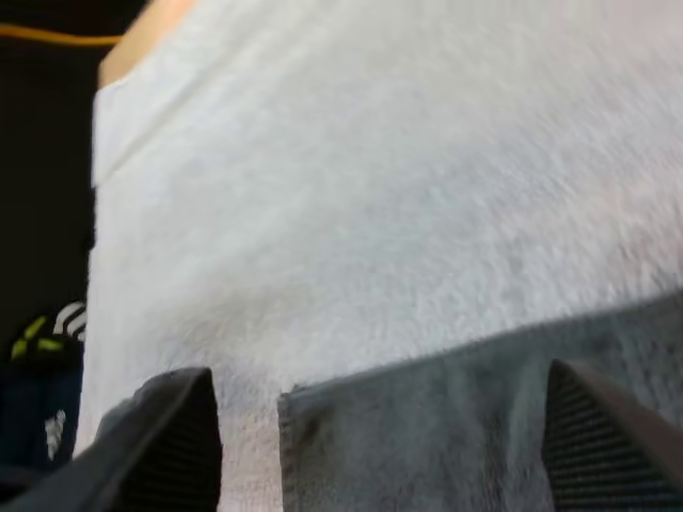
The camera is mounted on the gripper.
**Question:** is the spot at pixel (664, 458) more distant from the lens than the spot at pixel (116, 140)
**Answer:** no

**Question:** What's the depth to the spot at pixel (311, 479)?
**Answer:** 37.1 cm

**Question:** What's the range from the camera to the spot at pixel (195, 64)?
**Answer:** 55.4 cm

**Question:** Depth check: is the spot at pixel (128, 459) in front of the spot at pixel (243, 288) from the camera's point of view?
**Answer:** yes

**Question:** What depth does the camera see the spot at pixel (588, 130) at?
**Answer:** 26.7 cm

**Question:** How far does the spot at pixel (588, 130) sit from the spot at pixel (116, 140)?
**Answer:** 53.4 cm

